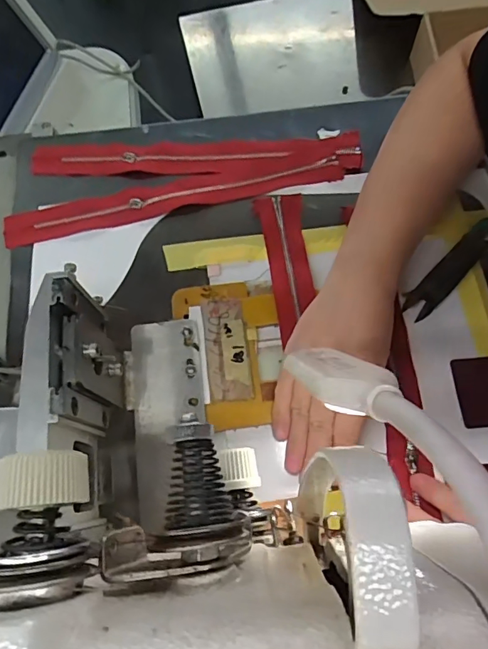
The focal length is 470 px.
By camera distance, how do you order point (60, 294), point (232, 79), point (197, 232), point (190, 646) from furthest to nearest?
point (232, 79) → point (197, 232) → point (60, 294) → point (190, 646)

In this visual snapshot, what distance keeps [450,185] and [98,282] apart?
0.292 meters

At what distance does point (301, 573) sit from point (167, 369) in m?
0.241

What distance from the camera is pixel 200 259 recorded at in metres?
0.387

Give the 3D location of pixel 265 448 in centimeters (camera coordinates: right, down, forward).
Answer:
(1.6, 9.0, 33.6)

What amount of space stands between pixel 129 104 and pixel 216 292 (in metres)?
0.411

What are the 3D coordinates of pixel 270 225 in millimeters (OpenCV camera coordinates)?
(22, -83, 392)

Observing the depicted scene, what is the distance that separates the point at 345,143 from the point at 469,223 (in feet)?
0.421

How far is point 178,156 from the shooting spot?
42.5 cm

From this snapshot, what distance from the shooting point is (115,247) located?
396mm

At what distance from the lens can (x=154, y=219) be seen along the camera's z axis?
0.400m

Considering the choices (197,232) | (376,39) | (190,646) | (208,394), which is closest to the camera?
(190,646)

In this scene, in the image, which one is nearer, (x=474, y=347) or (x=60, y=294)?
(x=60, y=294)

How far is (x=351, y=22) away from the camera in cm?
87.1

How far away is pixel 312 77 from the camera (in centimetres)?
81.6

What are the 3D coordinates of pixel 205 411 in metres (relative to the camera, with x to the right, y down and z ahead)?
(-0.028, 0.063, 0.340)

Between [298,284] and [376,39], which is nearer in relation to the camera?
[298,284]

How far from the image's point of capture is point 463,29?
2.400 ft

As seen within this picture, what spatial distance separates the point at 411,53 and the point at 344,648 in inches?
34.04

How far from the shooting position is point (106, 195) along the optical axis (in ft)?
1.354

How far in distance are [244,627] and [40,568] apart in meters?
0.044

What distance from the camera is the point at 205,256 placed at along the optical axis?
0.387m

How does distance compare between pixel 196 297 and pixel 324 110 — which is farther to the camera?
pixel 324 110
